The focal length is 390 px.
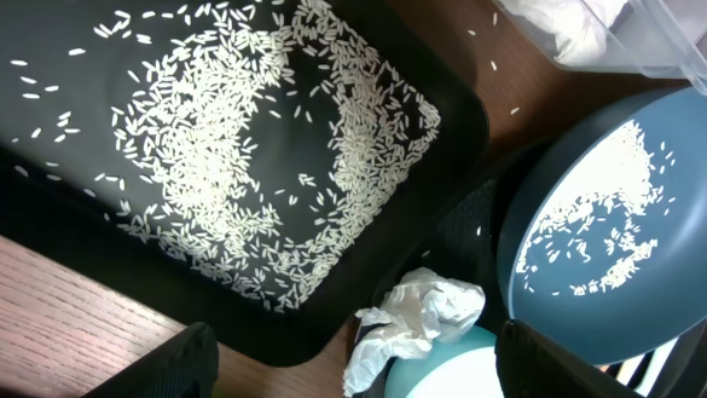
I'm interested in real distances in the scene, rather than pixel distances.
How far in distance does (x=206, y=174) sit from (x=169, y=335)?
10.8 cm

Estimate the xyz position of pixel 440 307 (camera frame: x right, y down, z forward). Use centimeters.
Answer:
(5.4, 6.7, 24.1)

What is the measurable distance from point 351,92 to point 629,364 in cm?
33.8

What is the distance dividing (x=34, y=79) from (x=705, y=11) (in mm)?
334

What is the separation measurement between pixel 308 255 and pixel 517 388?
0.565 ft

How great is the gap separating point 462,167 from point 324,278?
11.0cm

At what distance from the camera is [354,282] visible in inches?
9.52

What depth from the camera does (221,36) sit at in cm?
20.1

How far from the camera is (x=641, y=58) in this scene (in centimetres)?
19.3

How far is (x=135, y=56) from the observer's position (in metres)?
0.194

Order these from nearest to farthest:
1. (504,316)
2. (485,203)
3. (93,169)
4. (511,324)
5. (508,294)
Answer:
1. (511,324)
2. (93,169)
3. (508,294)
4. (485,203)
5. (504,316)

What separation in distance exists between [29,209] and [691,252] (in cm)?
43.2

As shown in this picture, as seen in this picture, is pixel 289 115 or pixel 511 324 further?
pixel 289 115

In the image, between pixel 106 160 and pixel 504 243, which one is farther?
pixel 504 243

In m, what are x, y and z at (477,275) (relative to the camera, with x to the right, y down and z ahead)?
(0.087, 0.053, 0.274)

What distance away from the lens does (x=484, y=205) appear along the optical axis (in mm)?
257

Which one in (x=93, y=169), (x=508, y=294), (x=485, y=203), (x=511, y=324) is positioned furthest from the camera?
(x=485, y=203)

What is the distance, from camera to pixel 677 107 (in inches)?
9.64

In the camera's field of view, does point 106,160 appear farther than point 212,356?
Yes

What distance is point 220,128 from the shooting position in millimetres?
213

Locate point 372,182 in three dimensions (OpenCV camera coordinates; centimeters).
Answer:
(1.2, -1.0, 24.2)

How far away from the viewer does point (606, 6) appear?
208 mm

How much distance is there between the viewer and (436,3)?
22.4 centimetres
